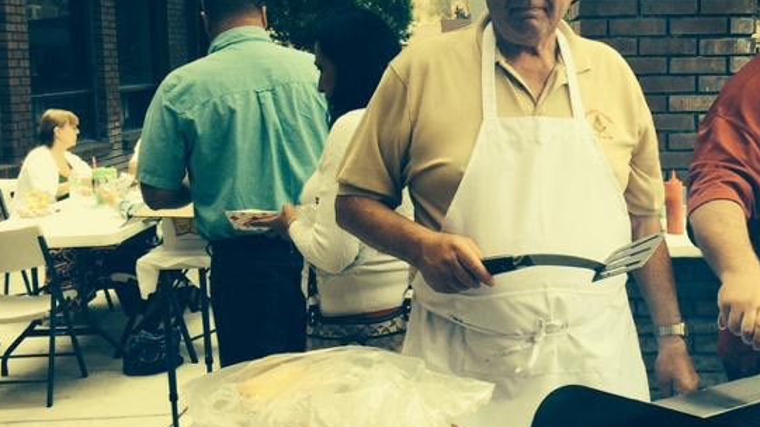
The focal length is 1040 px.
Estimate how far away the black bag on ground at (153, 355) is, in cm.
589.5
